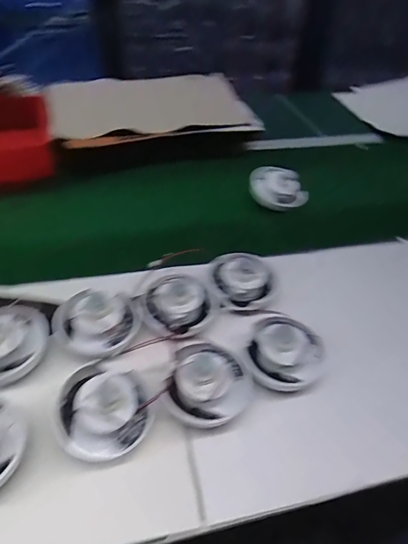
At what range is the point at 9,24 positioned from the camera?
1.978 m

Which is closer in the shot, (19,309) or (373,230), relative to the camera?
(19,309)

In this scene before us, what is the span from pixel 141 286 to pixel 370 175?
0.828 metres

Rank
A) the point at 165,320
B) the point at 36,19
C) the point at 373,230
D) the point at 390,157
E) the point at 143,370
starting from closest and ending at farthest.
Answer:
1. the point at 143,370
2. the point at 165,320
3. the point at 390,157
4. the point at 373,230
5. the point at 36,19

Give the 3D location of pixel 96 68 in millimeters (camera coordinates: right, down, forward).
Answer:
(-600, -1133, 2179)

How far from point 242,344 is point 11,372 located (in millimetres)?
298

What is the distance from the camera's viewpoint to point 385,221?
117.4 cm

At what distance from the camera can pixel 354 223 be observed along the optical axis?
1.307 meters

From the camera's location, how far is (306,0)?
2042 mm

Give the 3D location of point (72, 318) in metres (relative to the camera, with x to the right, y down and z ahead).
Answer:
(-0.173, 0.061, 0.515)

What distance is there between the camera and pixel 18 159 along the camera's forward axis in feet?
2.605

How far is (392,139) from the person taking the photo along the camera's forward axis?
95.2cm

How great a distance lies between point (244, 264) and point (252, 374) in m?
0.172

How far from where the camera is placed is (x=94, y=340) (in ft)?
1.709

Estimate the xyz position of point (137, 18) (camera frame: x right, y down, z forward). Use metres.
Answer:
(-0.328, -1.245, 1.917)

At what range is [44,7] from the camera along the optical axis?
194.4 cm

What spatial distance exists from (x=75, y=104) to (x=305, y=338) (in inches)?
37.96

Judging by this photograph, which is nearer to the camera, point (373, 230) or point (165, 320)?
point (165, 320)

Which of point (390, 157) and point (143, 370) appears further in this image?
point (390, 157)

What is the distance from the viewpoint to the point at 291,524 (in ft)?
1.635

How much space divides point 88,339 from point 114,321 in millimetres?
42

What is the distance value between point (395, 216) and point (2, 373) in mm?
1050

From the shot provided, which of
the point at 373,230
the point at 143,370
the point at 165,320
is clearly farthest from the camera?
the point at 373,230
